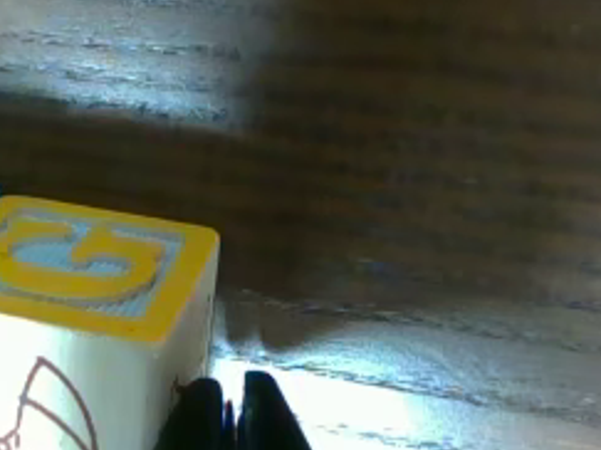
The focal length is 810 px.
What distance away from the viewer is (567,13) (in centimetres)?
9.0

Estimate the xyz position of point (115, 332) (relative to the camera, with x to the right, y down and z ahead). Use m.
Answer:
(-0.018, 0.010, 0.078)

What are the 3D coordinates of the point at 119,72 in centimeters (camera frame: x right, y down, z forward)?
(-2.2, -1.9, 9.7)

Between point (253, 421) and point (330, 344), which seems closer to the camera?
point (253, 421)

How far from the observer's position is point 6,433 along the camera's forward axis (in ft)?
0.27

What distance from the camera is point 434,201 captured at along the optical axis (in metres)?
0.10

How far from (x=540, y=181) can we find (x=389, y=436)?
0.04 metres

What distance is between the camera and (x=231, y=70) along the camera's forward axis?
0.10 meters

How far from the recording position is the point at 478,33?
92 millimetres

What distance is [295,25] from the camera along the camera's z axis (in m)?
0.09

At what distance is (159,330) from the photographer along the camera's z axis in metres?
0.08

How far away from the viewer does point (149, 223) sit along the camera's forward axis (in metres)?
0.10

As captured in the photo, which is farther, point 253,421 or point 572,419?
point 572,419

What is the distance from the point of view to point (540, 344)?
4.14 inches

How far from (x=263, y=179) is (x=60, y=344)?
0.112 feet

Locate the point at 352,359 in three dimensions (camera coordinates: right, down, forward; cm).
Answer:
(0.6, 1.7, 10.8)

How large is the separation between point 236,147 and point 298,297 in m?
0.02

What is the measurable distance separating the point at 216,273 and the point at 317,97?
0.03 meters

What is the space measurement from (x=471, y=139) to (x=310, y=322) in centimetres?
3.1
